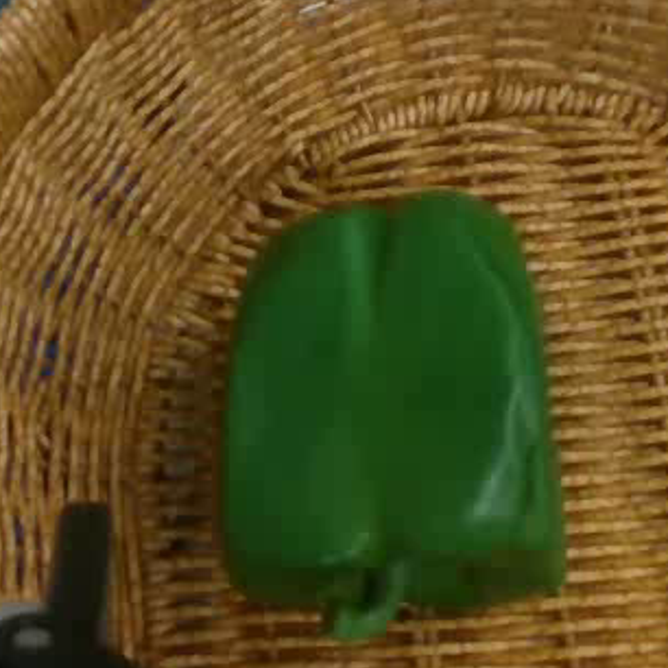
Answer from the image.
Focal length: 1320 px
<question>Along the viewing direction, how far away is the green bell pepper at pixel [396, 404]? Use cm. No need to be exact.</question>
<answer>Around 25 cm.</answer>
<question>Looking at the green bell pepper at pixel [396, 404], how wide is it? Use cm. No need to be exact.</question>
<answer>That'd be about 6 cm.</answer>
